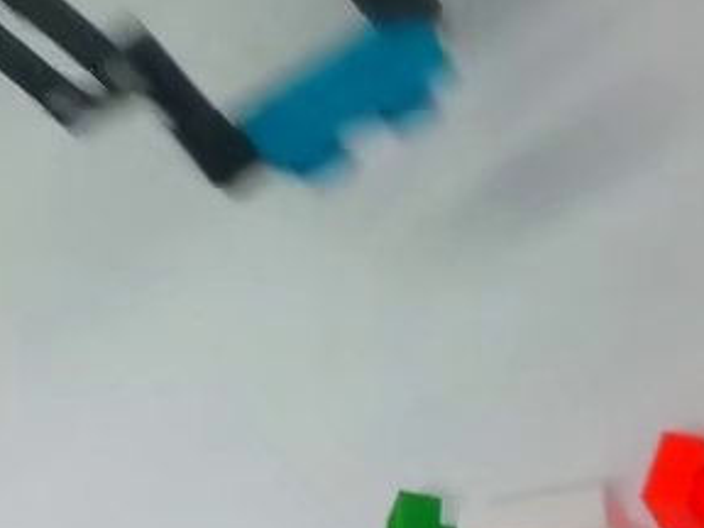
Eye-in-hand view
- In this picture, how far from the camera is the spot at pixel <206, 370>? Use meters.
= 0.394
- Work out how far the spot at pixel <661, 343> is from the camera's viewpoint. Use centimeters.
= 33.5
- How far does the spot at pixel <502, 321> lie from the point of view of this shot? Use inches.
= 14.1
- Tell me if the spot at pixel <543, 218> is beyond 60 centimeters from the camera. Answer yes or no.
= no
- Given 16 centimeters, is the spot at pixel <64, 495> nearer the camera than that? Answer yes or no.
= no
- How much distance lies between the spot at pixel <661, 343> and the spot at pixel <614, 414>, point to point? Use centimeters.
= 1.9
